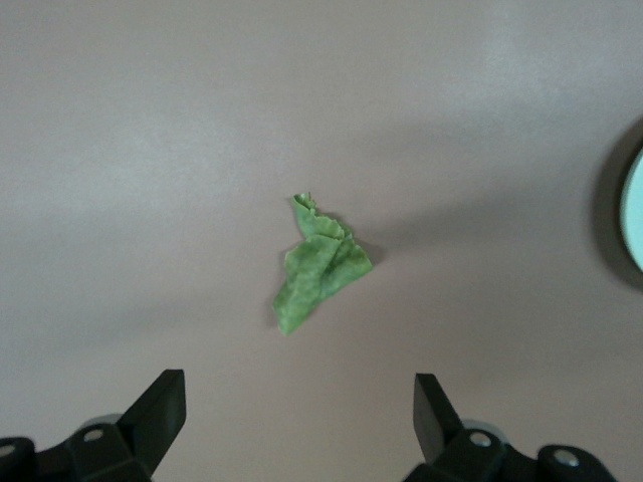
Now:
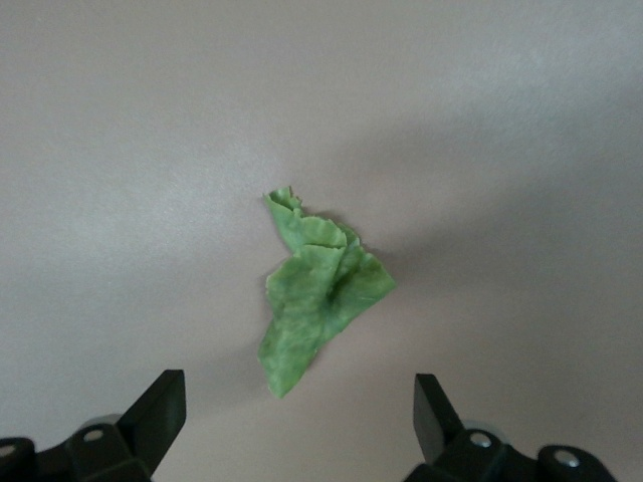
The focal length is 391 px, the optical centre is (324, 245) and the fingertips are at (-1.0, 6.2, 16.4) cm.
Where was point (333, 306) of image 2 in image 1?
[329, 278]
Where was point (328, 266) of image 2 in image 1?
[329, 250]
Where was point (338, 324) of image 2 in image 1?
[331, 290]
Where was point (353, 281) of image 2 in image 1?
[344, 262]
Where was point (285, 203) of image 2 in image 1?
[305, 204]
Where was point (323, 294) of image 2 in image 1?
[323, 268]
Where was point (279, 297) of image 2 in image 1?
[294, 267]
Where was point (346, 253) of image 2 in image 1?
[342, 243]
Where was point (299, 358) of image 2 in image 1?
[302, 310]
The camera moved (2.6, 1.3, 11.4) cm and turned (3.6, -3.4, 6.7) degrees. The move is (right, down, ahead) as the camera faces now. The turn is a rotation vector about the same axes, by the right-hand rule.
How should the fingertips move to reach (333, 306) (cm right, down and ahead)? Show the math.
Same point in image 1: (329, 278)
Lens distortion: small
Without the rotation = (329, 278) rotated by (-3.6, 3.4, -6.7) degrees = (358, 301)
Disparity in x = 358 - 333 = 25 px
Pixels from centre = 358 - 324 = 34 px
Depth = (focal length × move right - pixels from centre × move ahead) / disparity = (391 × 2.6 - 34 × 11.4) / 25 = (1016.6 - 387.6) / 25 = 629 / 25 = 25.2 cm
Right of the camera = (x - centre x) × depth / focal length = (333 - 324) × 25.2 / 391 = 0.6 cm
Down from the camera = (y - centre y) × depth / focal length = (306 - 245) × 25.2 / 391 = 3.9 cm
Offset = (right, down, depth) - fingertips = (0.6, 3.9, 25.2) - (-1.0, 6.2, 16.4) = (1.6, -2.3, 8.8) cm
Between the fingers? no
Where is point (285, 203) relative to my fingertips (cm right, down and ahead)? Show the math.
Same point in image 1: (305, 204)
Lens distortion: small
Without the rotation = (305, 204) rotated by (-3.6, 3.4, -6.7) degrees = (325, 230)
Disparity in x = 325 - 285 = 40 px
Pixels from centre = 325 - 324 = 1 px
Depth = (focal length × move right - pixels from centre × move ahead) / disparity = (391 × 2.6 - 1 × 11.4) / 40 = (1016.6 - 11.4) / 40 = 1005.2 / 40 = 25.1 cm
Right of the camera = (x - centre x) × depth / focal length = (285 - 324) × 25.1 / 391 = -2.5 cm
Down from the camera = (y - centre y) × depth / focal length = (203 - 245) × 25.1 / 391 = -2.7 cm
Offset = (right, down, depth) - fingertips = (-2.5, -2.7, 25.1) - (-1.0, 6.2, 16.4) = (-1.5, -8.9, 8.7) cm
Between the fingers? no
